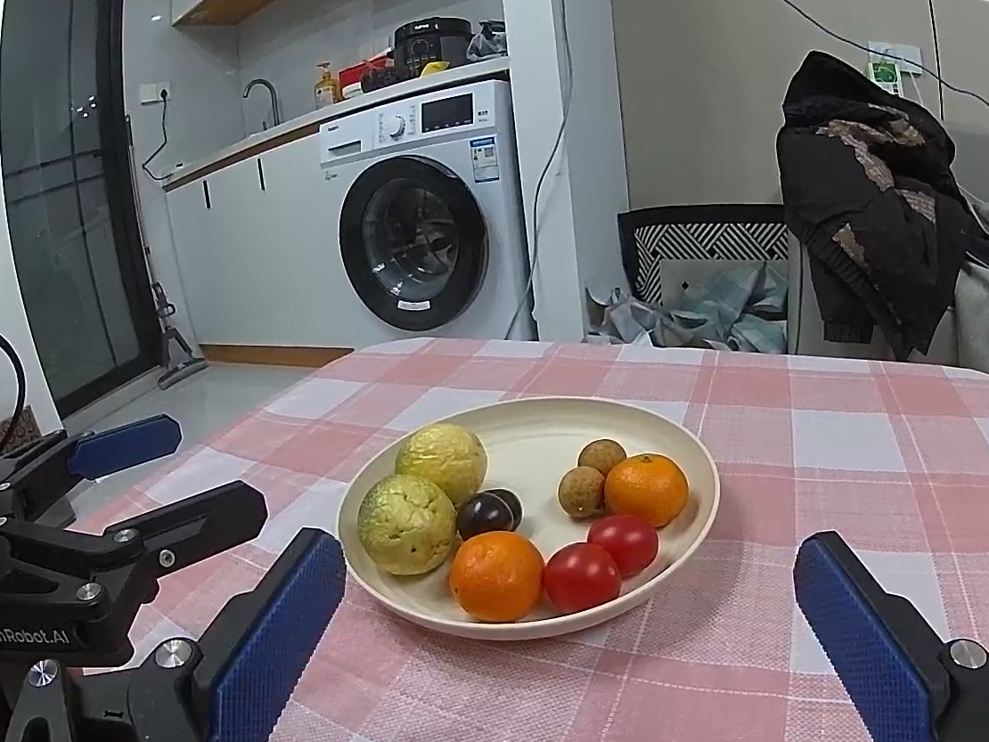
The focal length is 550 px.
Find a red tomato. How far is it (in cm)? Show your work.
Location: (581, 576)
Opposite edges: (544, 590), (614, 563)
Apparent size = sqrt((614 - 544)^2 + (590 - 563)^2) = 75 px
Real size: about 3.0 cm
Distance = focal length * real size / apparent size = 550 * 3.0 / 75 = 22.0 cm
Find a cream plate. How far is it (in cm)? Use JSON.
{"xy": [532, 439], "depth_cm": 35.0}
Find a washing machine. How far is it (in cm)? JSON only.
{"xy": [422, 174], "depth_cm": 125.1}
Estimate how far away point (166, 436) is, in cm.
20.4
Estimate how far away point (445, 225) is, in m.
1.47
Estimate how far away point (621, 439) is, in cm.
33.4
